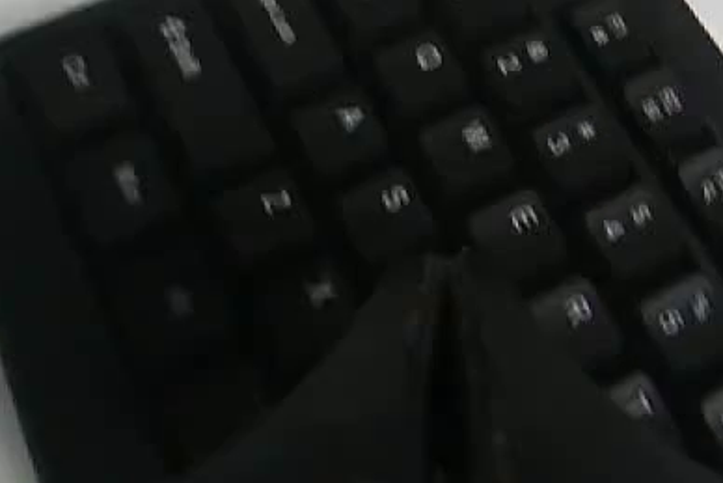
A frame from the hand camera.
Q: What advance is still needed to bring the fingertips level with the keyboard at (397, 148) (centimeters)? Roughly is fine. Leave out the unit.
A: 6
